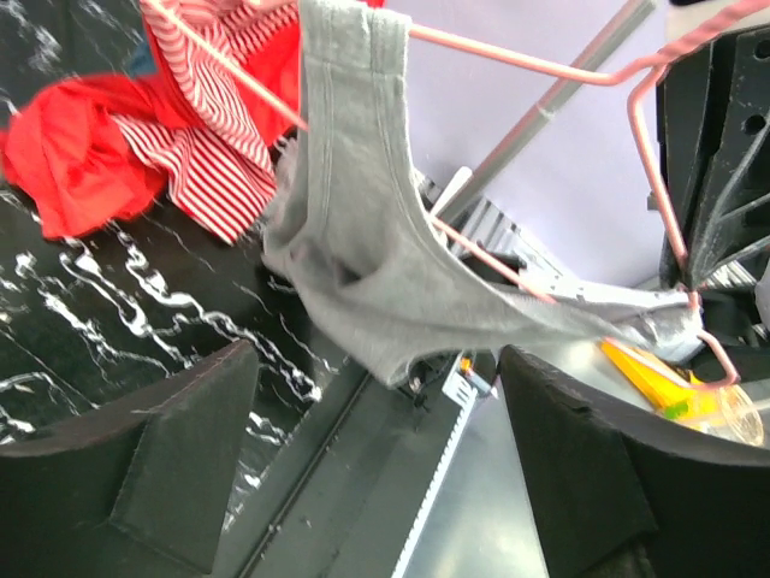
Input: State the distance between the gripper fingertips and the striped cloth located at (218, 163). Round it.
Output: roughly 43 centimeters
